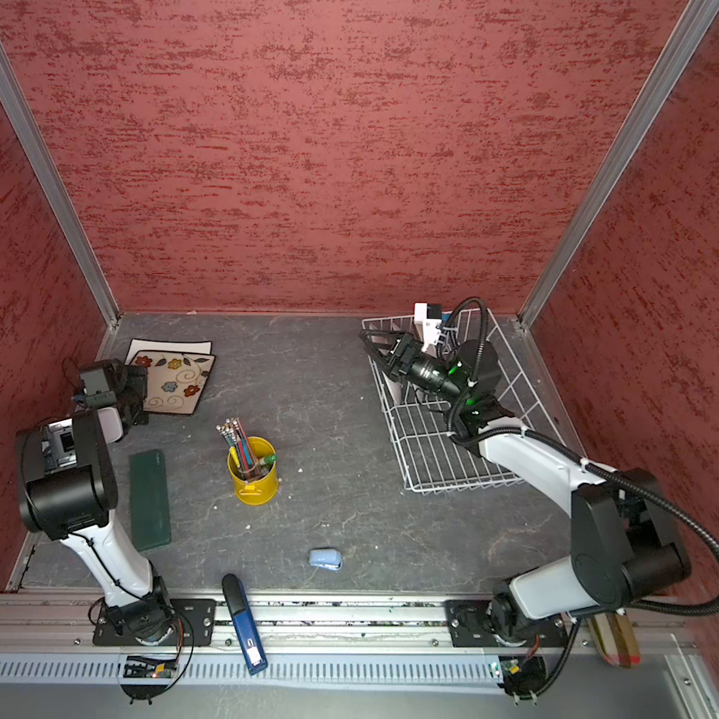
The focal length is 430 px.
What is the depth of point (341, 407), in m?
1.050
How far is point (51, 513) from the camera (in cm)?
49.3
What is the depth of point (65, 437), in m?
0.557
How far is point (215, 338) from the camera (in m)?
1.192
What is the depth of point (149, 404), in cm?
99.9
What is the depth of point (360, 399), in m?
1.068
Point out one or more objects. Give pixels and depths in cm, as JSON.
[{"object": "yellow pencil cup", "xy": [255, 479], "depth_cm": 81.1}, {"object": "coloured pencils bundle", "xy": [241, 450], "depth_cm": 81.9}, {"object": "green rectangular block", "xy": [147, 483], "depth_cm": 90.5}]
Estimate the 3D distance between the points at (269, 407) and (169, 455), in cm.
25.3
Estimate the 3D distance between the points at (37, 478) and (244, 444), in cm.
38.1
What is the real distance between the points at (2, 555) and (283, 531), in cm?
52.6
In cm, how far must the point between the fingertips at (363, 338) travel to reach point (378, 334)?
5.8
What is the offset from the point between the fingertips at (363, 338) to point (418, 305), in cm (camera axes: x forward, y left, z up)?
-2.1, -9.4, 5.6
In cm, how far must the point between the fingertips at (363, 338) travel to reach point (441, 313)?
14.1
